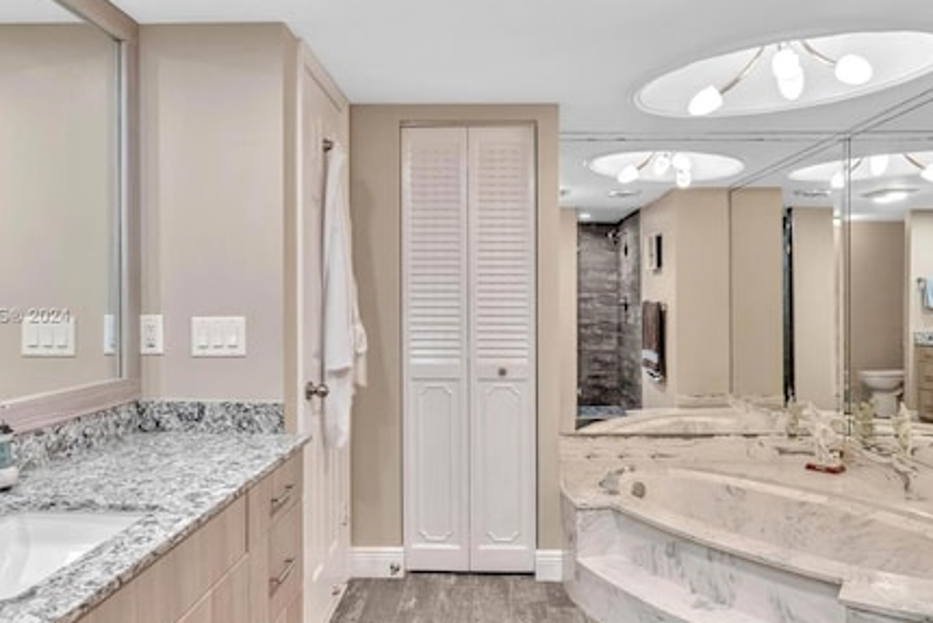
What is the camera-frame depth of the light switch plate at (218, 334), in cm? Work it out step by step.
Edges: (190, 336), (246, 336)
Physical size across the view ≈ 18.9 cm
Size in the image = 246 − 190 = 56 px
Focal length ≈ 680 px
Distance = focal length × physical size / size in the image = 680 × 18.9 / 56 = 229.5 cm
